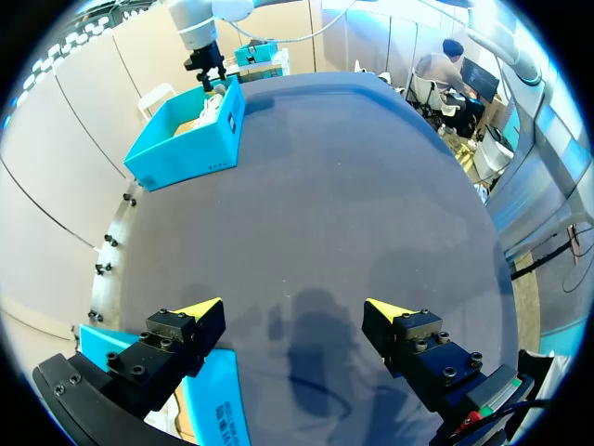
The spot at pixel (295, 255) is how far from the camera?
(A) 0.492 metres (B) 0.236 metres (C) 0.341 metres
C
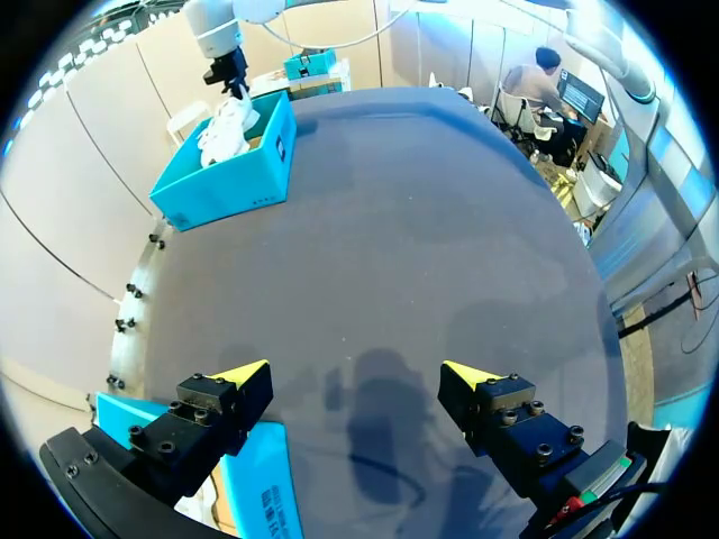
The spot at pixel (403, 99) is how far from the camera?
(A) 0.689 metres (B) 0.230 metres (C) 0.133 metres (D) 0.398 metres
A
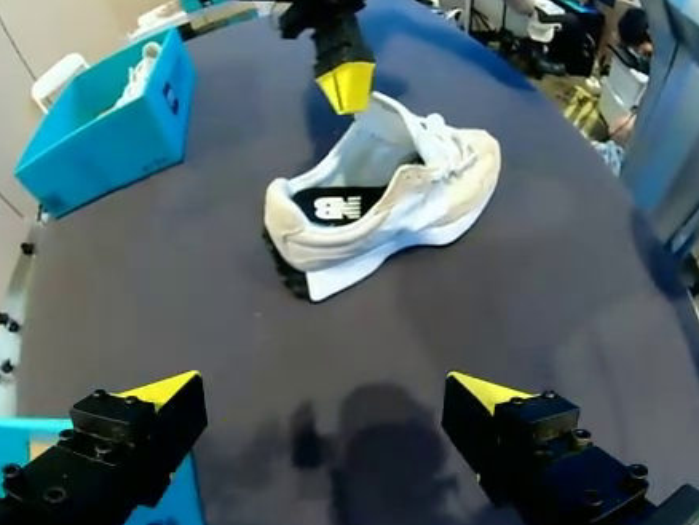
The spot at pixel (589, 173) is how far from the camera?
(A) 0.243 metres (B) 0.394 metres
B
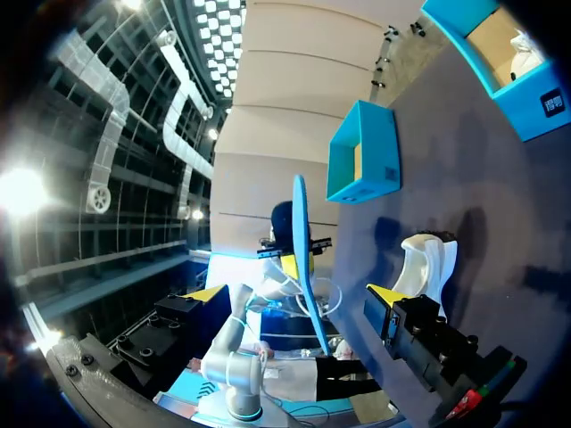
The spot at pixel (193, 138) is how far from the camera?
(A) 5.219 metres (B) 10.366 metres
A
